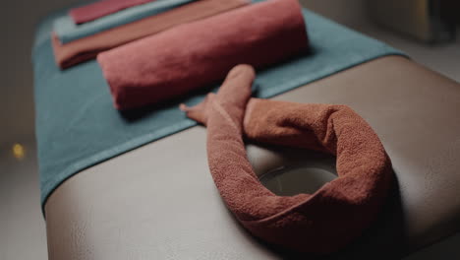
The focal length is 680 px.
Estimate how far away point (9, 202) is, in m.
1.61
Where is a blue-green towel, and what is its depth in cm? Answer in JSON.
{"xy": [115, 134], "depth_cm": 116.4}
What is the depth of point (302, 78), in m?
1.22
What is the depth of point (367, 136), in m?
0.94
